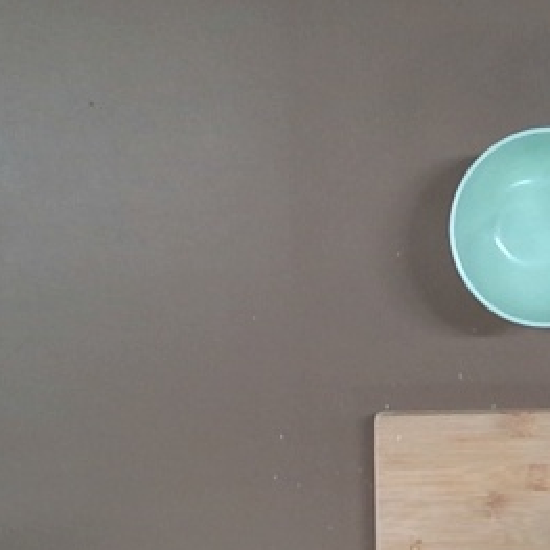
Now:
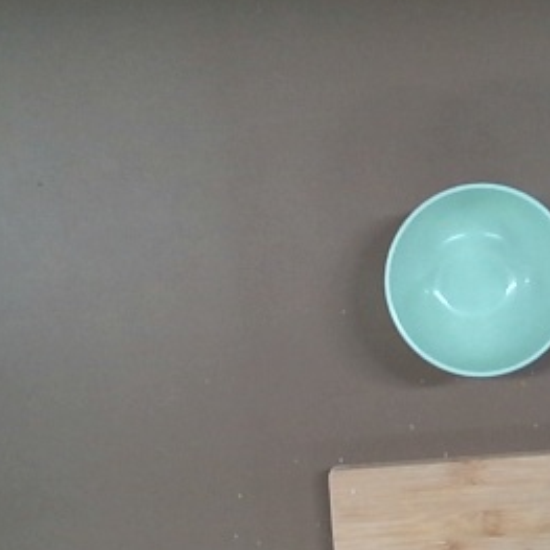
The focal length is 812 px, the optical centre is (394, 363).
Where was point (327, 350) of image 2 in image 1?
[379, 292]
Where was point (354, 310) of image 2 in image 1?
[410, 253]
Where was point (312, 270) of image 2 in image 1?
[369, 209]
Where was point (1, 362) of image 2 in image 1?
[43, 287]
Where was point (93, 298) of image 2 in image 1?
[141, 225]
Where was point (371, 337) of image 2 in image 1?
[425, 282]
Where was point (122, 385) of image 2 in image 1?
[167, 318]
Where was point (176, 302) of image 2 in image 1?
[227, 234]
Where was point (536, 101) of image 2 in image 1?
out of view
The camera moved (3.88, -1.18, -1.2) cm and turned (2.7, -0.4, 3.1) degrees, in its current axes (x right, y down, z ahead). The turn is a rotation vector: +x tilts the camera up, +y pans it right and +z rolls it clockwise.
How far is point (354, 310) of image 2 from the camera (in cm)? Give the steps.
In image 1: (410, 253)
Lens distortion: small
Without the rotation = (410, 253) rotated by (-2.7, 0.4, -3.1) degrees = (411, 291)
Disparity in x = 411 − 354 = 57 px
Pixels from centre = 411 − 394 = 17 px
Depth = (focal length × move right − pixels from centre × move ahead) / disparity = (812 × 3.88 − 17 × (-1.2)) / 57 = (3150.56 − (-20.4)) / 57 = 3170.96 / 57 = 55.6 cm
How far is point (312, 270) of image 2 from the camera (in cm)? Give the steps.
In image 1: (369, 209)
Lens distortion: small
Without the rotation = (369, 209) rotated by (-2.7, 0.4, -3.1) degrees = (368, 250)
Disparity in x = 368 − 312 = 56 px
Pixels from centre = 368 − 394 = -26 px
Depth = (focal length × move right − pixels from centre × move ahead) / disparity = (812 × 3.88 − (-26) × (-1.2)) / 56 = (3150.56 − 31.2) / 56 = 3119.36 / 56 = 55.7 cm
